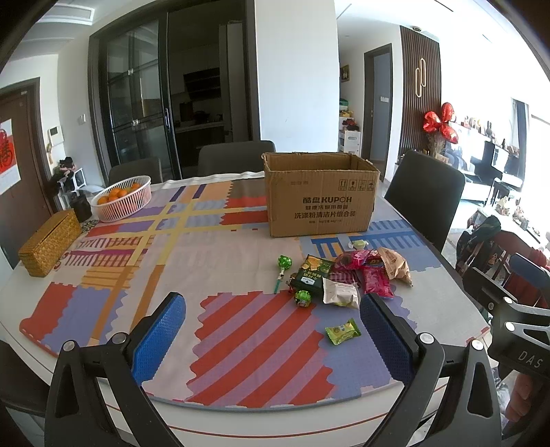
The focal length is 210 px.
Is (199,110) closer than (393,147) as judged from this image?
No

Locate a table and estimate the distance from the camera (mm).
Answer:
[447,303], 269 mm

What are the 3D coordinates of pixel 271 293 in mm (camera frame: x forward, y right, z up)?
(330, -1, -96)

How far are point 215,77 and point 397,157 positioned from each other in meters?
3.039

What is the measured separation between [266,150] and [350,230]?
62.9 cm

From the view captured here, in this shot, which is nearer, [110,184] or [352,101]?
[110,184]

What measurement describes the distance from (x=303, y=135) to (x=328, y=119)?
231mm

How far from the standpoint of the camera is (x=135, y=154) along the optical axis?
5.089 feet

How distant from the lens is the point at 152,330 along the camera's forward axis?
72 millimetres

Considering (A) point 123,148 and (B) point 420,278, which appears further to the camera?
(A) point 123,148

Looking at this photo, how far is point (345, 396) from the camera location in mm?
183

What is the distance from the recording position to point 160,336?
76 mm

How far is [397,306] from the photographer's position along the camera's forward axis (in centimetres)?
28.5

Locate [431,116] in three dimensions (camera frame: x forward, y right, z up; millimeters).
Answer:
(1710, 1925, 1428)

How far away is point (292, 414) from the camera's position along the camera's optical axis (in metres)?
0.172

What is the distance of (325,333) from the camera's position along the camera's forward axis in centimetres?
26.6

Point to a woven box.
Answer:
(48, 244)

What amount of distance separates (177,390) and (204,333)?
0.318ft

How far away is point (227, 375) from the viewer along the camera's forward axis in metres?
0.217
